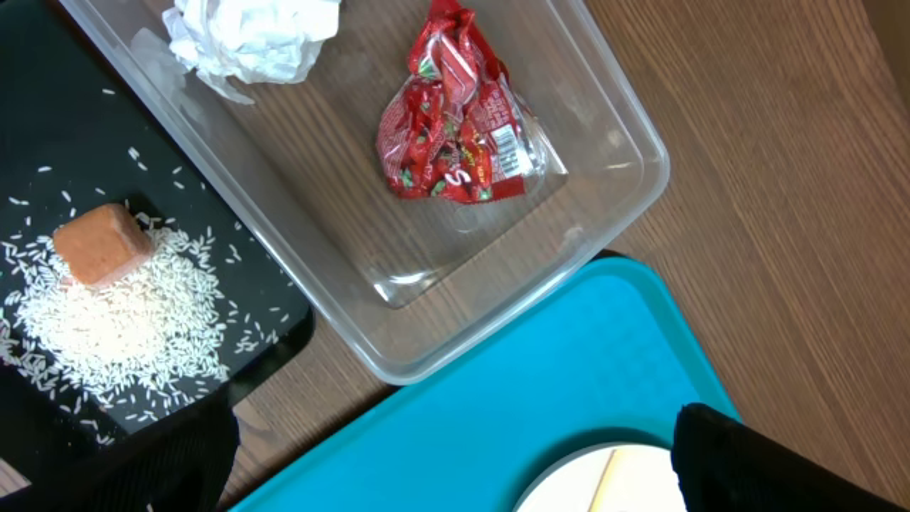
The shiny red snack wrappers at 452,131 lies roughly 220 millimeters from the fingertips.
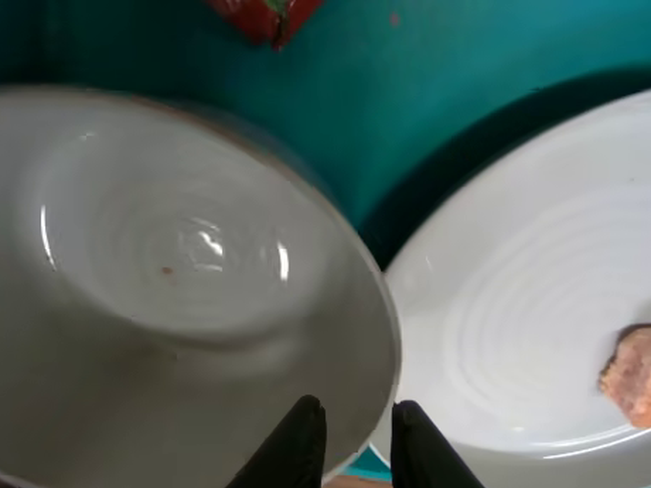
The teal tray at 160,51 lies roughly 96 millimeters from the fingertips.
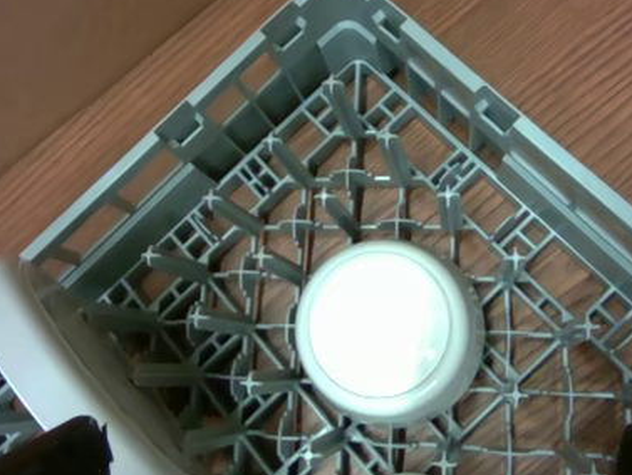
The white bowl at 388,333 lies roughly 206 millimeters from the fingertips.
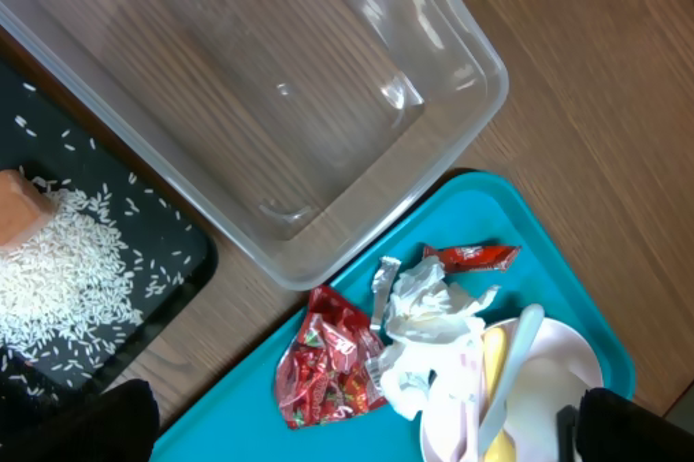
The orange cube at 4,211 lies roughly 288 millimeters from the fingertips.
